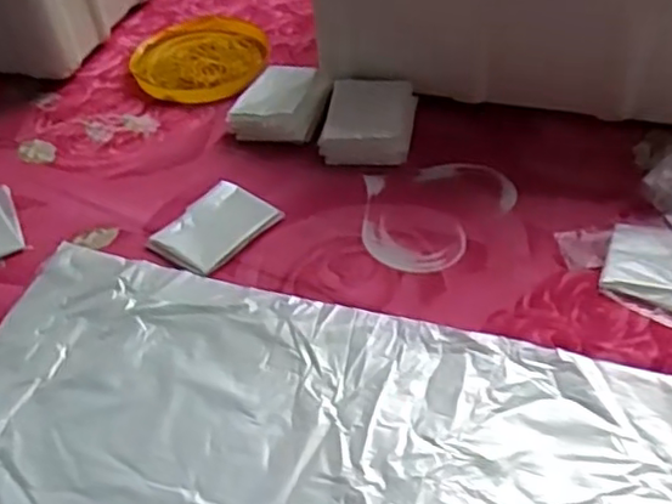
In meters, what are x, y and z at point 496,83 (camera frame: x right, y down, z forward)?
(0.133, -0.140, 0.622)

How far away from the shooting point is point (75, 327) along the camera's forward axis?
1.634 ft

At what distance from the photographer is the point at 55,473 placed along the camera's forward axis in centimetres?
41.8

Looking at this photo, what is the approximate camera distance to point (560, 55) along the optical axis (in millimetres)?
588

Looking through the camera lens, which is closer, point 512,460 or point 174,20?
point 512,460

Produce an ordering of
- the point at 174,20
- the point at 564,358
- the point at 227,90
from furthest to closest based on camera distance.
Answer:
the point at 174,20, the point at 227,90, the point at 564,358

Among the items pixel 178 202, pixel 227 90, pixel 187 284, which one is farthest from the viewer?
pixel 227 90

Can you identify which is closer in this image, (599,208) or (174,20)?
(599,208)

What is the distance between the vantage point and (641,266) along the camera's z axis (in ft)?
1.62

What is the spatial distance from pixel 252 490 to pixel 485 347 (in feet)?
0.53

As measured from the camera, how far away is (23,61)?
70.7 cm

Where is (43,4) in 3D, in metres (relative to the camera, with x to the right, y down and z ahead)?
(-0.258, -0.219, 0.657)

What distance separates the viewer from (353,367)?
462 millimetres

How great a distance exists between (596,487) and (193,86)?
1.613 feet

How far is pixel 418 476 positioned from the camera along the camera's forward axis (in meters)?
0.41

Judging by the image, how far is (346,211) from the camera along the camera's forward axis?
1.853 ft

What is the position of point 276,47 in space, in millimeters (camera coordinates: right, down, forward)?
(-59, -203, 742)

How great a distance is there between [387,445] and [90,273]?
24.7 cm

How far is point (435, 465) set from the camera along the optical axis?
1.347ft

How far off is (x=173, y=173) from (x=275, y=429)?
26.0 centimetres

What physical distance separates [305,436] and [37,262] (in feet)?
0.83

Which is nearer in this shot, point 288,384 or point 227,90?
point 288,384

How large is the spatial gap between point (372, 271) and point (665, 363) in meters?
0.19
